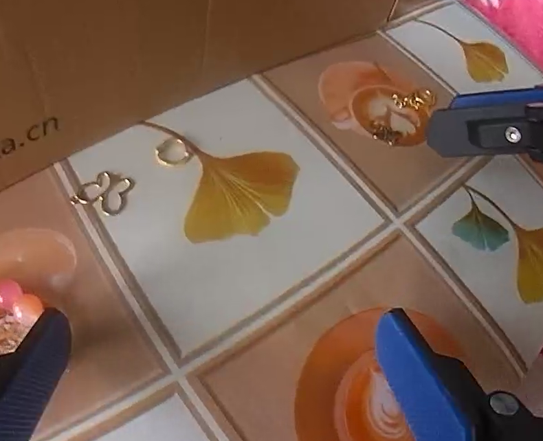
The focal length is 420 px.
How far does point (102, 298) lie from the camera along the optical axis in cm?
12.2

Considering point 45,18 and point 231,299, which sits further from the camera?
point 231,299

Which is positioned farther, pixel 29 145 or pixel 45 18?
pixel 29 145

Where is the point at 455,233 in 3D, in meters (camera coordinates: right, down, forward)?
(0.075, 0.006, 0.160)

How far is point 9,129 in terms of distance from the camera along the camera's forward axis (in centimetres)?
11.4

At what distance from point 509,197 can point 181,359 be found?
6.29 inches

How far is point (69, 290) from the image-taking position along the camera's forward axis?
0.12 m

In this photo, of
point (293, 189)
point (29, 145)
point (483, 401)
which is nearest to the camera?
point (483, 401)

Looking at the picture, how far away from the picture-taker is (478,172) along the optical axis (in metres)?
0.18

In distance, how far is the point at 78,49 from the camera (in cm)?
11.1

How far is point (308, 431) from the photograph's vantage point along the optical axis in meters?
0.11

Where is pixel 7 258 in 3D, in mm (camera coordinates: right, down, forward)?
(-87, 14, 121)

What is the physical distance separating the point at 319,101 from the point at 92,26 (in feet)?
0.35

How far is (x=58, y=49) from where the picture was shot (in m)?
0.10

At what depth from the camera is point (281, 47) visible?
182 mm

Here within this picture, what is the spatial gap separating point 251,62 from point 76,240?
0.11 meters

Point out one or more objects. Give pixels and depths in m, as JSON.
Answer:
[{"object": "box", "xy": [53, 18], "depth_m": 0.096}]

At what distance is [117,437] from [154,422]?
0.01m
